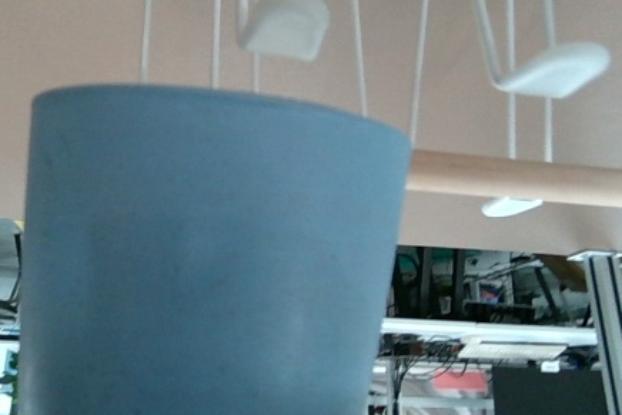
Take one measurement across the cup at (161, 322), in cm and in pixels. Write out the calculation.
Physical size ≈ 6.9 cm
Endpoints: (22, 315), (378, 334)
Size in pixels = √((378 − 22)² + (334 − 315)²) = 357 px
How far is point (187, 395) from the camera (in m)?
0.092
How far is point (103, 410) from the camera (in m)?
0.095
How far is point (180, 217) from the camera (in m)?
0.087
